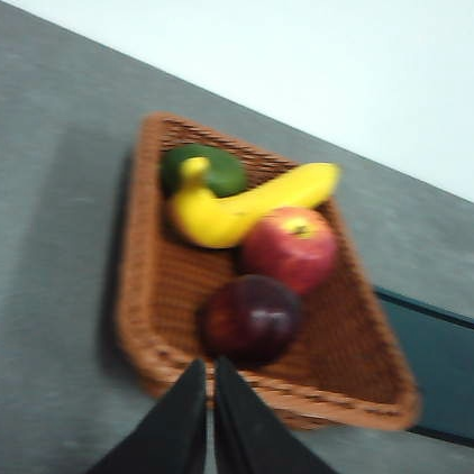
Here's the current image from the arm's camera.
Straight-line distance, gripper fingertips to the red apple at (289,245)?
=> ~257mm.
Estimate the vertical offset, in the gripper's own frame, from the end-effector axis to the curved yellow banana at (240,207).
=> 41mm down.
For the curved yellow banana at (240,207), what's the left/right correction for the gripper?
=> 24mm right.
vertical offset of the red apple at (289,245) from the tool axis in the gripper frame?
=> 55mm down.
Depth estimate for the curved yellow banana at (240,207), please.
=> ~416mm.
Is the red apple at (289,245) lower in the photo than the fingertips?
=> No.
